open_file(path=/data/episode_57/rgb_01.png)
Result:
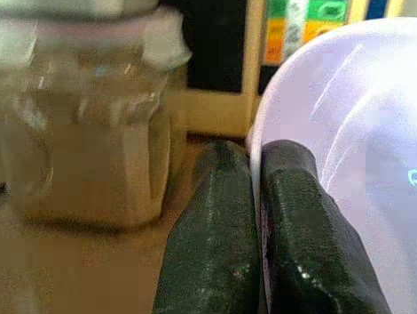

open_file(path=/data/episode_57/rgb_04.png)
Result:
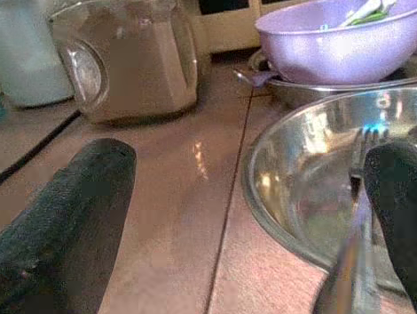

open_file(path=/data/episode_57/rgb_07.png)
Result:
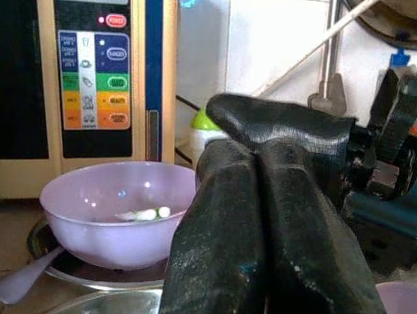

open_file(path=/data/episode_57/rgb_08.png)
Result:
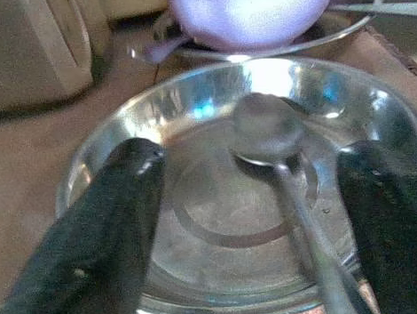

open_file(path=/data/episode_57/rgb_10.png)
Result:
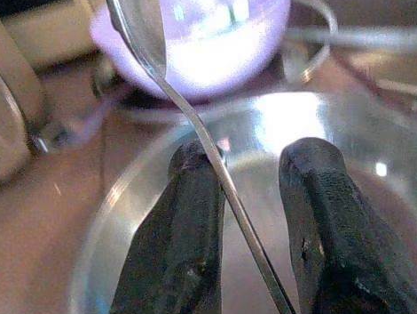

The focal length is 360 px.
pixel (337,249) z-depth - 5.9 centimetres.
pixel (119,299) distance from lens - 6.1 centimetres.
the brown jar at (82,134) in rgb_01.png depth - 22.8 centimetres.
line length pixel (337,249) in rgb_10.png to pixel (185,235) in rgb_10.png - 2.6 centimetres.
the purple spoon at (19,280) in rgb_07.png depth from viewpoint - 22.2 centimetres.
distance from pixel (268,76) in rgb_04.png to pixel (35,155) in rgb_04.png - 21.8 centimetres.
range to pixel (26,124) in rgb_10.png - 25.7 centimetres.
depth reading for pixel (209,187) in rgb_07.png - 7.1 centimetres.
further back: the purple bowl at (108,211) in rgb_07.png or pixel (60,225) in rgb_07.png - The purple bowl at (108,211) in rgb_07.png.
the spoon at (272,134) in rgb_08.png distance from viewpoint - 18.3 centimetres.
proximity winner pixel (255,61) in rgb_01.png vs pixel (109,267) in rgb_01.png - Pixel (109,267) in rgb_01.png.
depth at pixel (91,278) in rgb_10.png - 16.8 centimetres.
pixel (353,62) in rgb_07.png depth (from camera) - 60.0 centimetres.
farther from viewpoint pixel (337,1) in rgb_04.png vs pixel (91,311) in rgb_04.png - Pixel (337,1) in rgb_04.png.
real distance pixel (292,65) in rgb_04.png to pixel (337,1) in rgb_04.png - 13.0 centimetres.
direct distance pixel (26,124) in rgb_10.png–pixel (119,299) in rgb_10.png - 23.2 centimetres.
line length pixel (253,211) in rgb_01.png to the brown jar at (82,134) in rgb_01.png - 18.3 centimetres.
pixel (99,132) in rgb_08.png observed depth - 18.5 centimetres.
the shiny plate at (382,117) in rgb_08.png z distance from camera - 16.9 centimetres.
